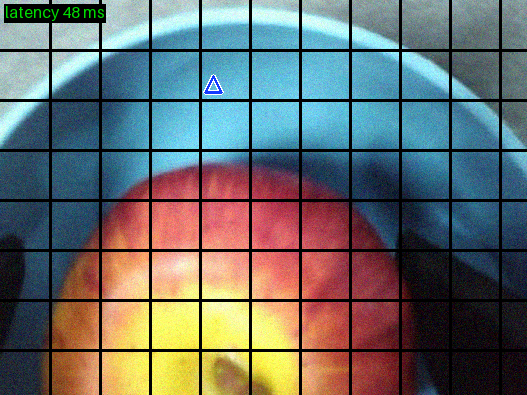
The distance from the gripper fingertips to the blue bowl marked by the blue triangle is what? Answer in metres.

about 0.038 meters

